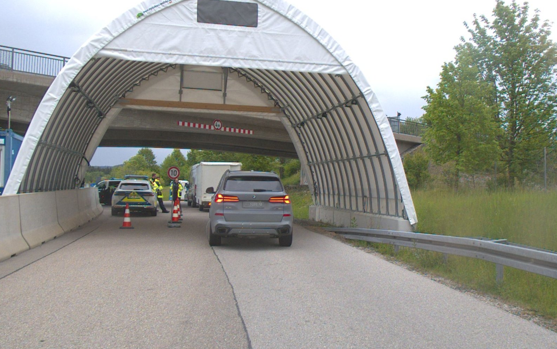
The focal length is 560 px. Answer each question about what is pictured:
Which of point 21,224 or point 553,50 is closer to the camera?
point 21,224

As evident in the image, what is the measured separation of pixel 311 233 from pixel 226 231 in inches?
214

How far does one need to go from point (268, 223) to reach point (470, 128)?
16892 millimetres

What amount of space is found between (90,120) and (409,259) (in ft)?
46.0

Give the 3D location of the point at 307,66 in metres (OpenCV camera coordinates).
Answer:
(0.80, -2.82, 15.38)

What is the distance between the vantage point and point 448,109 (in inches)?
1000

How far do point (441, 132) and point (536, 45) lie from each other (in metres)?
9.91

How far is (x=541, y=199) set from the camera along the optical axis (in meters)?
13.0

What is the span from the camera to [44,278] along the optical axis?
351 inches

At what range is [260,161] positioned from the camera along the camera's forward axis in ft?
208

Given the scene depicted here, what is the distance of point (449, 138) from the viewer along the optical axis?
26.7 meters

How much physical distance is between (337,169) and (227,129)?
59.0 ft

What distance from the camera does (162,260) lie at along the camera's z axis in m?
10.9

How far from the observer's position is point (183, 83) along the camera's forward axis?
971 inches

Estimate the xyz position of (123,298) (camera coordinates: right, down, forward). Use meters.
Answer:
(-2.02, 1.53, 7.40)

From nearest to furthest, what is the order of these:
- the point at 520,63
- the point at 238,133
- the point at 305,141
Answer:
1. the point at 305,141
2. the point at 520,63
3. the point at 238,133

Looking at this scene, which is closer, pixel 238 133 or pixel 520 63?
pixel 520 63

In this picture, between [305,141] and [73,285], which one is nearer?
[73,285]

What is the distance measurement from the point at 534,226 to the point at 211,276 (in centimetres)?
674

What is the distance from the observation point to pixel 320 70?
15.5 m

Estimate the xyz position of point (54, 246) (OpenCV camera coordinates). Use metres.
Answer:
(-5.10, 1.56, 12.96)

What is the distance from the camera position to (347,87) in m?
17.4

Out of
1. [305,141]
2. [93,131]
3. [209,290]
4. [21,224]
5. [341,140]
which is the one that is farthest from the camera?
[305,141]
